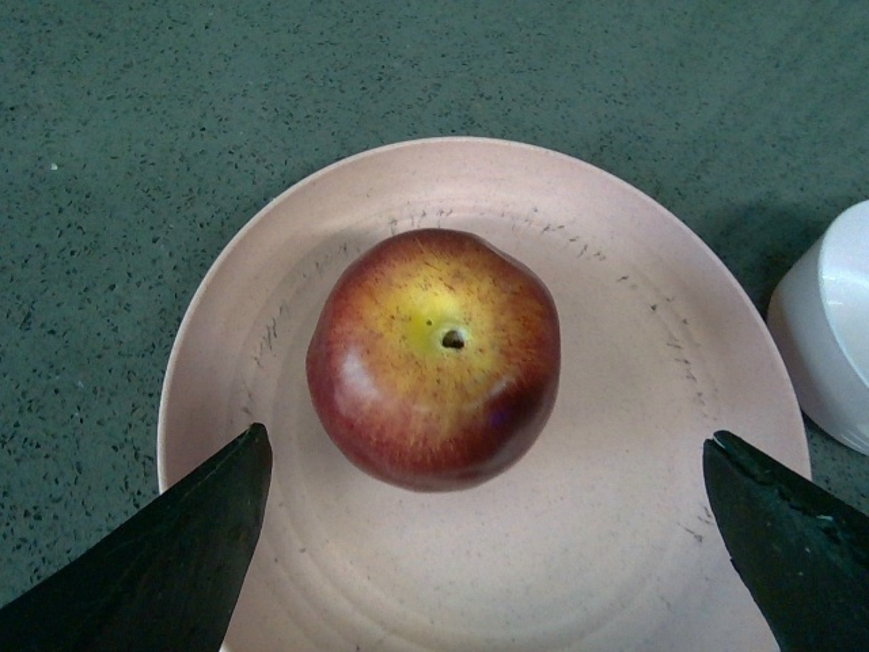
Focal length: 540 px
farther from viewpoint the apple vs the plate	plate
the apple grip opening (millimetres)	68
estimated 3D distance, the plate at (640, 409) to the apple at (436, 356) (millimetres)	115
